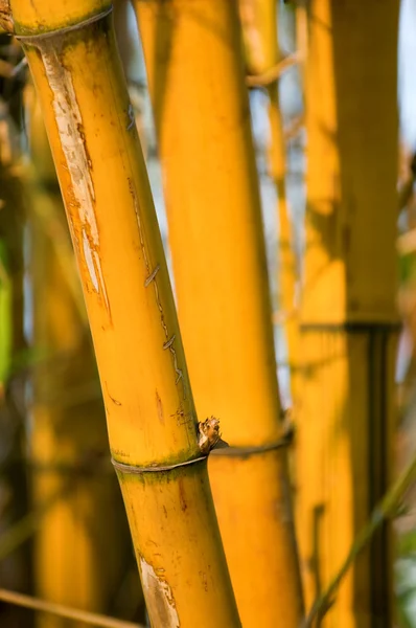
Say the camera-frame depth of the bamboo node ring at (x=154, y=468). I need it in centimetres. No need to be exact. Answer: 98
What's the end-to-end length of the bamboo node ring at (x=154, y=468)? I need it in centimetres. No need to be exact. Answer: 7
